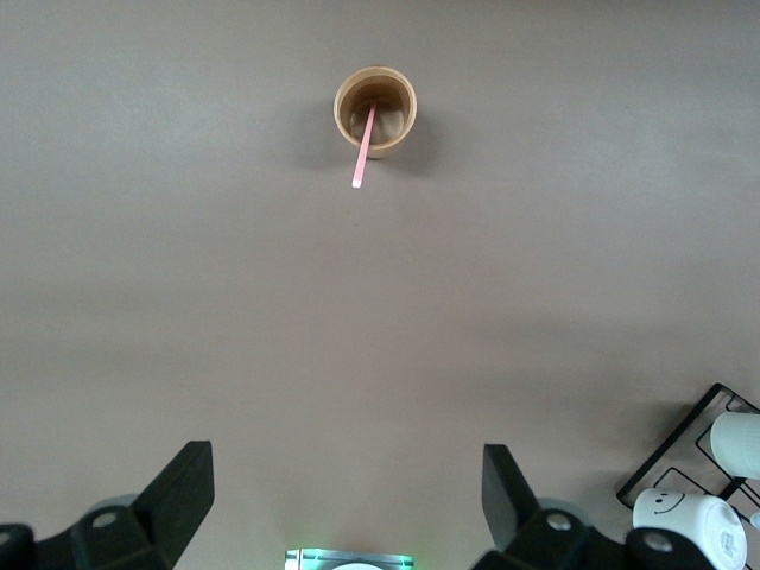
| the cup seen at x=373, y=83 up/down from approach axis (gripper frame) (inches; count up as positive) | 9 |
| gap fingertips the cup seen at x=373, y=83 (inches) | 17 |
